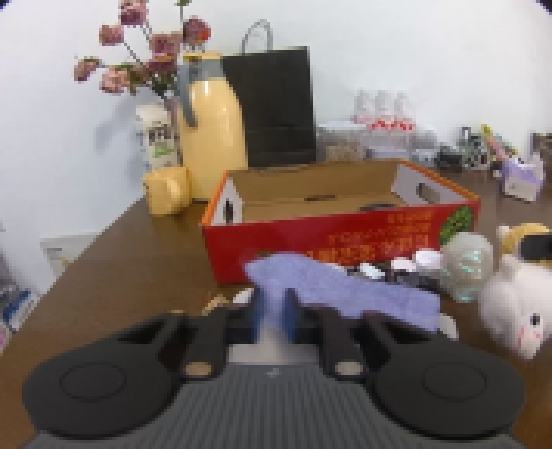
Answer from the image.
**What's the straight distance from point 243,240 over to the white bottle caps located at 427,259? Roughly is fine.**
Around 0.20 m.

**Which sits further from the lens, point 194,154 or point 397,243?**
Point 194,154.

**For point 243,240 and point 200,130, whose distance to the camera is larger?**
Point 200,130.

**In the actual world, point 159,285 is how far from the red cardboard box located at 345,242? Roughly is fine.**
Around 0.22 m.

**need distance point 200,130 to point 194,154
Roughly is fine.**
Around 0.05 m.

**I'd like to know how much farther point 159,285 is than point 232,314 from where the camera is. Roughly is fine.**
Around 0.18 m.

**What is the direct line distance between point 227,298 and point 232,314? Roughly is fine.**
Around 0.16 m.

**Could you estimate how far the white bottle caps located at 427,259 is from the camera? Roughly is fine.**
Around 0.25 m.

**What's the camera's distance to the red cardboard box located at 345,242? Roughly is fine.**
Around 0.25 m.

